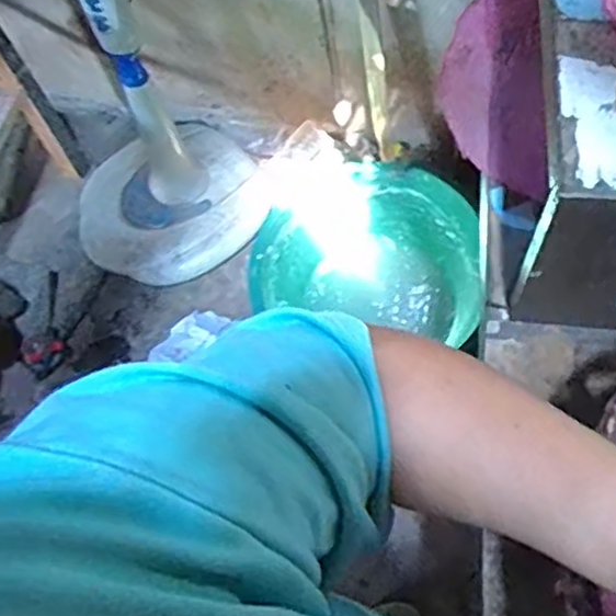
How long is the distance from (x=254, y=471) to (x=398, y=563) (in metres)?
1.16

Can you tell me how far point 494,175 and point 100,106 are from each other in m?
1.22

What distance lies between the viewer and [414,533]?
1.35 metres

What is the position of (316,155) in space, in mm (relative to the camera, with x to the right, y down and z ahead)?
(22, -350, 1637)

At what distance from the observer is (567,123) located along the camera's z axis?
475 millimetres

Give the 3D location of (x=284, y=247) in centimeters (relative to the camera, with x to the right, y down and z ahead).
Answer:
(-4.1, -12.7, 145.4)

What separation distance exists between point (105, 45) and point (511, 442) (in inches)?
43.78

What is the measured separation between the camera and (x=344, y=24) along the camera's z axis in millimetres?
1308

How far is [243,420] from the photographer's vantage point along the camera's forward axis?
0.29 meters

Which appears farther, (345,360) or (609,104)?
(609,104)

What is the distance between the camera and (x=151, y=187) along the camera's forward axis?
5.250ft

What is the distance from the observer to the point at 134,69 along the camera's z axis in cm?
128.2

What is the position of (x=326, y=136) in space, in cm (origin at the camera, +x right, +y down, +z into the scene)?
(4.5, -40.1, 166.4)

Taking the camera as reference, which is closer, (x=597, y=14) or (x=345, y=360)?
(x=345, y=360)

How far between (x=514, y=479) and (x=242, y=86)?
4.607 ft

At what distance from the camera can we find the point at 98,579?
0.21m

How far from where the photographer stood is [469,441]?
320 millimetres

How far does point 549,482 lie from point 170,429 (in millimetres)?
151

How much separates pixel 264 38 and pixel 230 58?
116 mm

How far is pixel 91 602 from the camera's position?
0.694ft
